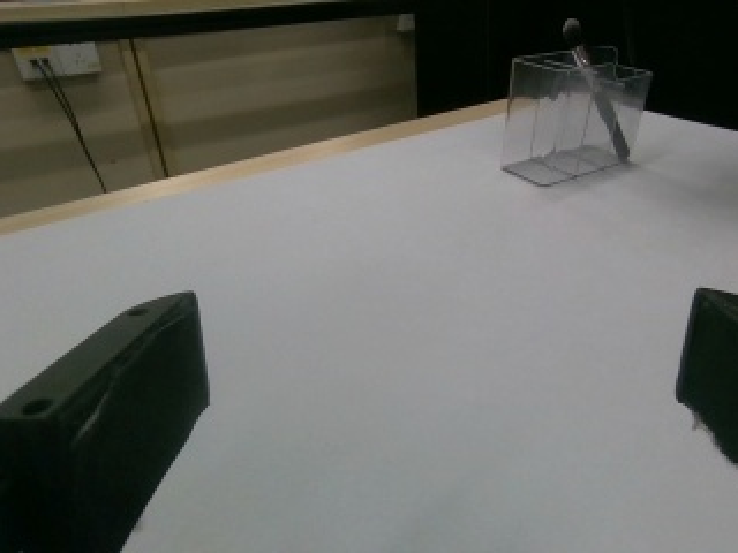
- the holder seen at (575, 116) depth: 16.3 in
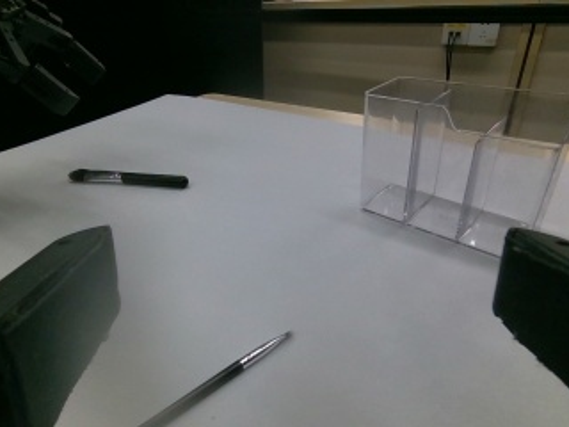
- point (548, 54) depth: 49.3 in
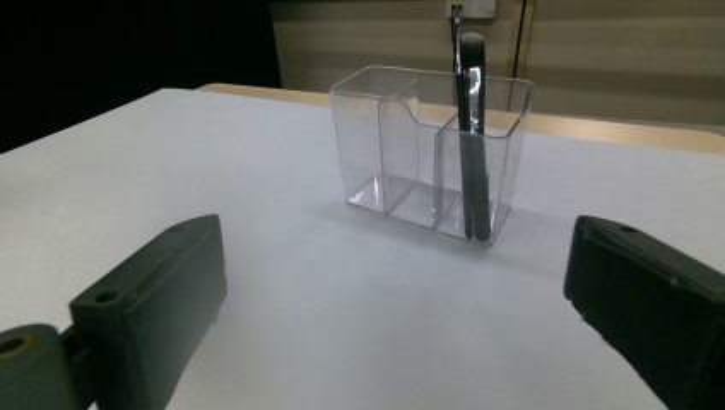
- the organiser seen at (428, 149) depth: 9.5 in
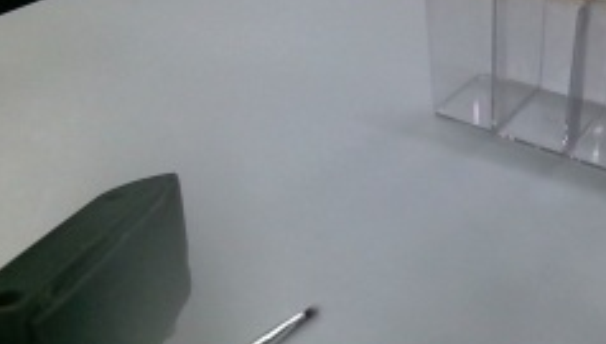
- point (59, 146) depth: 14.4 in
